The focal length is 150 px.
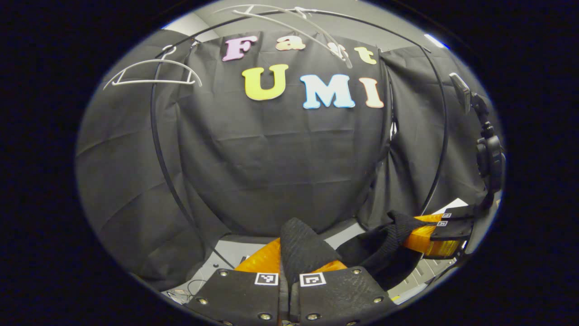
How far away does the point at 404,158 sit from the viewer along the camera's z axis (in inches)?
28.08

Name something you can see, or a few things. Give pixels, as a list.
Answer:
- black garment (303, 249)
- black rail (158, 149)

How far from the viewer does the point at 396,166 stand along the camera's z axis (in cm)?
75.0

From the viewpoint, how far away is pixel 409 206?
74.5cm
